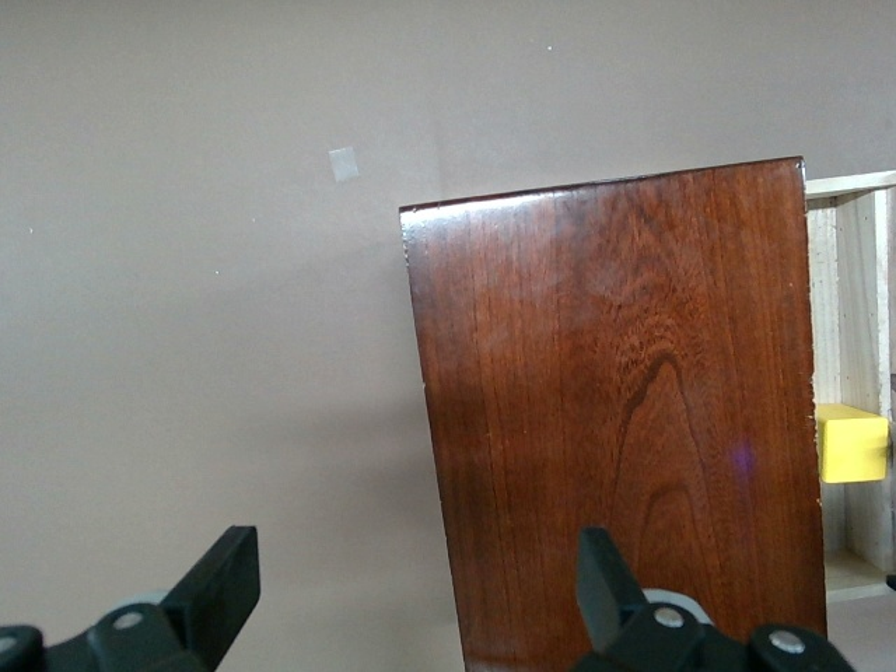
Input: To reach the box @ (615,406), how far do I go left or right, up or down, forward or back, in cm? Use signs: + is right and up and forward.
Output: [+11.5, +0.4, +18.7]
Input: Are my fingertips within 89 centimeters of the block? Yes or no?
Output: Yes.
